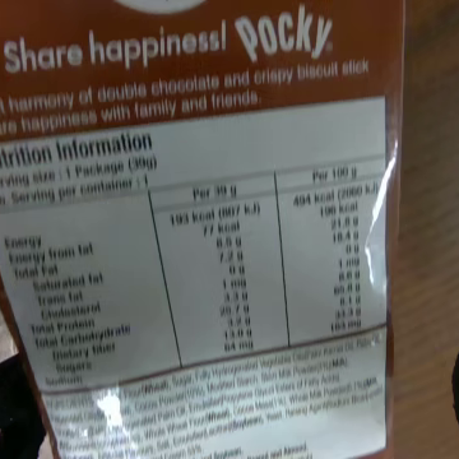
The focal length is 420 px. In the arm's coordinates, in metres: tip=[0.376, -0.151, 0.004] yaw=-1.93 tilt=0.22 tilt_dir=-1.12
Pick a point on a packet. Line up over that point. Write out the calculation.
Packet: pixel (170, 129)
Spot straight below the gripper: (246, 379)
Error right in the image ≈ -0.015 m
Error up in the image ≈ 0.056 m
Image right, in the arm's axes = (cos(yaw), sin(yaw)) = (cos(-1.93), sin(-1.93)) = (-0.352, -0.936)
Image up, in the arm's axes = (-sin(yaw), cos(yaw)) = (0.936, -0.352)
Move = error right × image right + error up × image up = -0.015 × (-0.352, -0.936) + 0.056 × (0.936, -0.352) = (0.058, -0.006) m
Target = tip + move = (0.376, -0.151) + (0.058, -0.006) = (0.434, -0.157) m
Length of the move = √(0.058² + (-0.006)²) = 0.058 m
Lined up before the move (within 0.02 m)? 0.058 ≥ 0.02, so no
